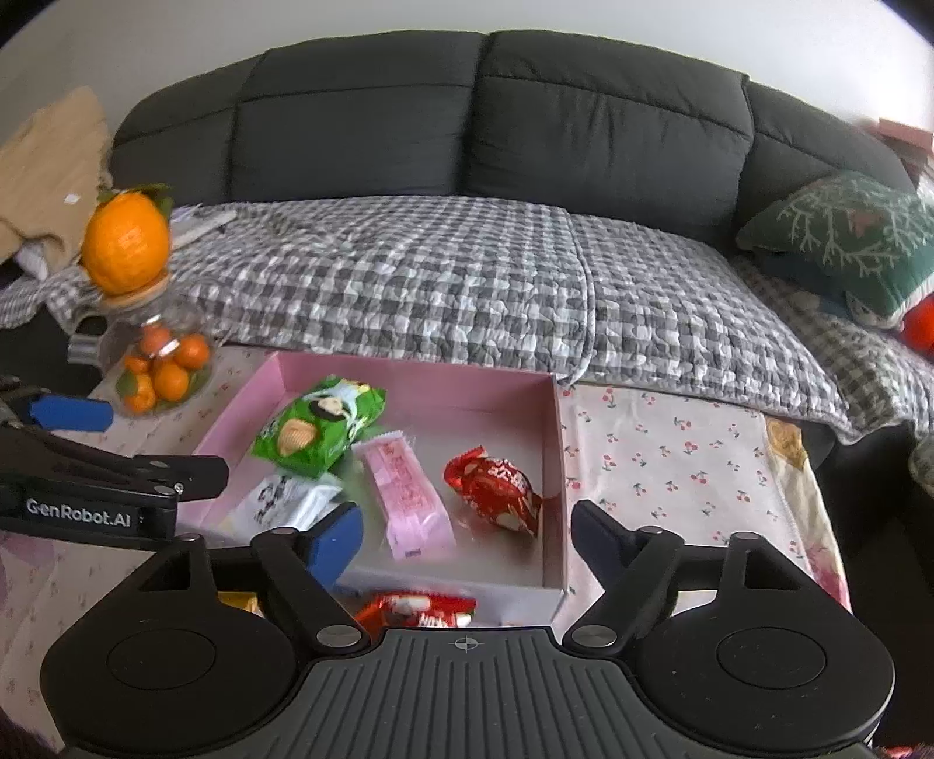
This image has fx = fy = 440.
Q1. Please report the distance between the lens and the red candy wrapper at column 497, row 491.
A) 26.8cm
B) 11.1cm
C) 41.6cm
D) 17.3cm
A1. A)

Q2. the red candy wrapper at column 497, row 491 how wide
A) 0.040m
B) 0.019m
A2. A)

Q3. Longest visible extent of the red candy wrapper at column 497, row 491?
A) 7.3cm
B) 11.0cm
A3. A)

